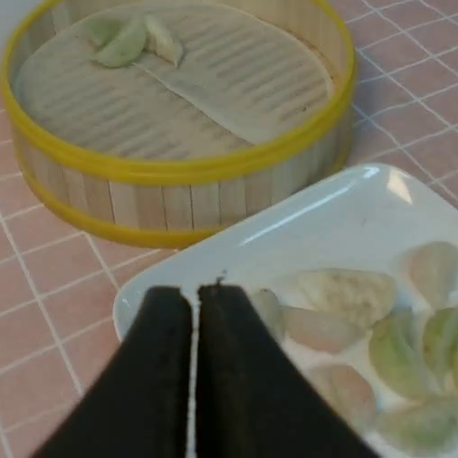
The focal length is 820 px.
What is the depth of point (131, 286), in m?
0.489
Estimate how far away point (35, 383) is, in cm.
47.3
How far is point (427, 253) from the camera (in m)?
0.512
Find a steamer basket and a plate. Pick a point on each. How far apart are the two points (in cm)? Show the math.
Steamer basket: at (155, 196), depth ≈ 51.9 cm
Plate: at (367, 214), depth ≈ 54.7 cm
Gap in the image plane ≈ 14.2 cm
Depth gap = 54.7 - 51.9 = 2.8 cm
Distance = sqrt(gap in the image plane^2 + depth gap^2) = sqrt(14.2^2 + 2.8^2) = 14.5 cm
